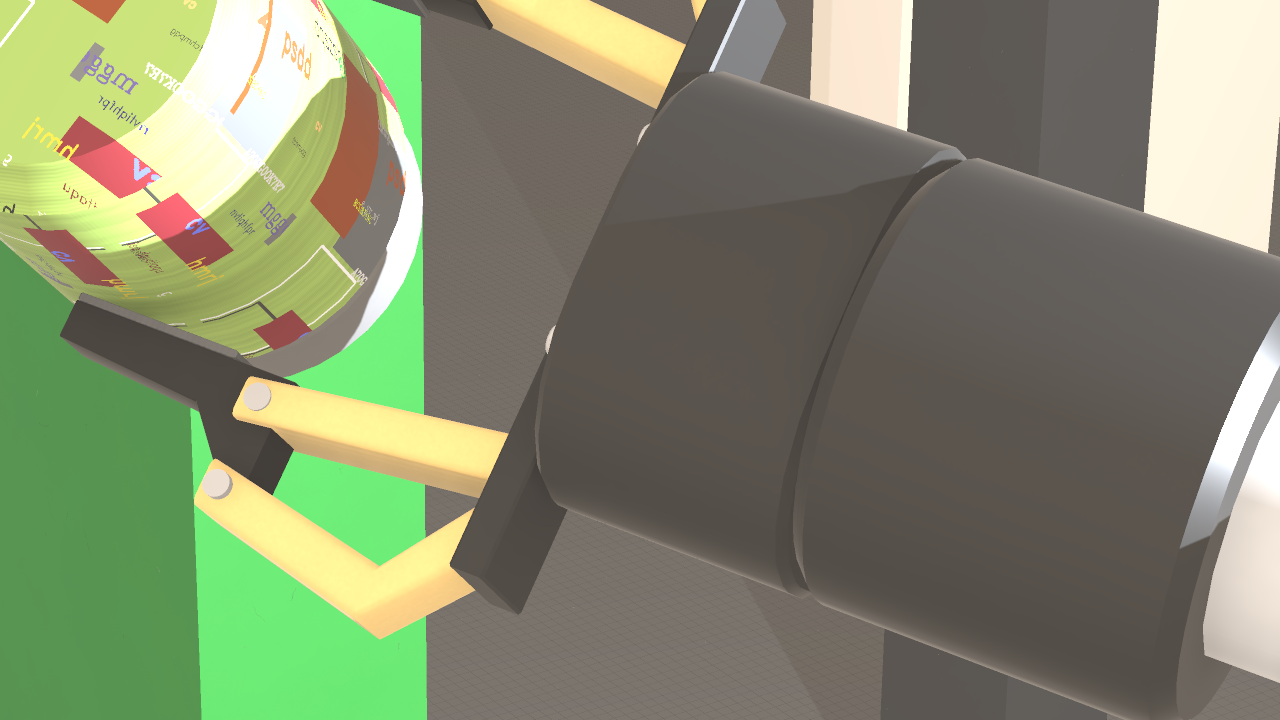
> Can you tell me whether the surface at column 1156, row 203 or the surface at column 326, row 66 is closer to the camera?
The surface at column 326, row 66.
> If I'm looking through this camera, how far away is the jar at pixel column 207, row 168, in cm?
54.1 cm.
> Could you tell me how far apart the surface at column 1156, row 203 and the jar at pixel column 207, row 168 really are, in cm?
342.9 cm.
